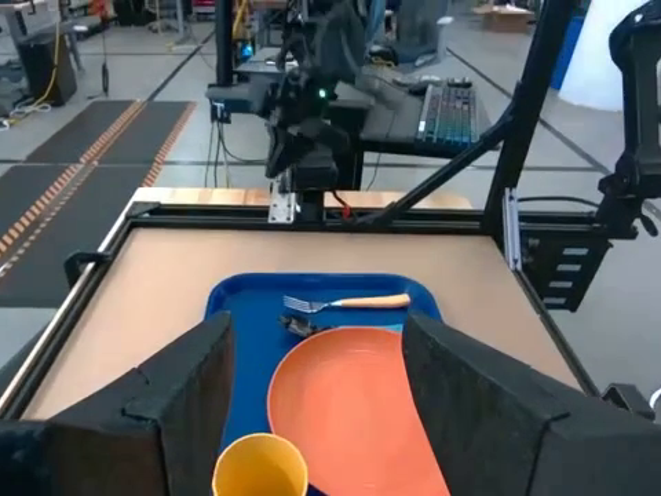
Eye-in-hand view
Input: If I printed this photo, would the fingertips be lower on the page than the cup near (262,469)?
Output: no
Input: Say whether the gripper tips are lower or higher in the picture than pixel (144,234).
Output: lower
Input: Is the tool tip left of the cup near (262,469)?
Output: no
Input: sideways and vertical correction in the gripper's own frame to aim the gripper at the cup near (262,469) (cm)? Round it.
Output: left by 3, down by 32
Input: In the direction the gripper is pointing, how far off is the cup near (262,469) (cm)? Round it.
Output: 26
